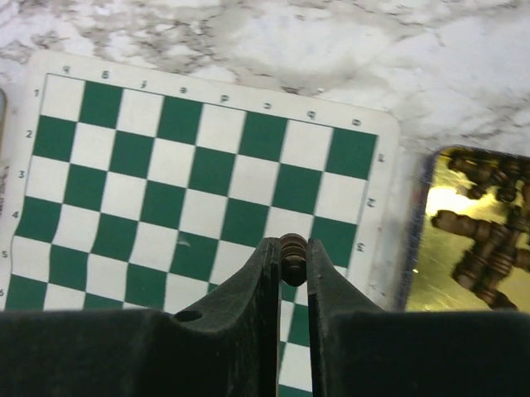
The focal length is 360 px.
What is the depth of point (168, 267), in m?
0.310
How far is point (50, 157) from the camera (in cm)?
31.9
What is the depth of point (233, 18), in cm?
30.2
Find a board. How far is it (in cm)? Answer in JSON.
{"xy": [172, 165], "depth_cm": 30.9}
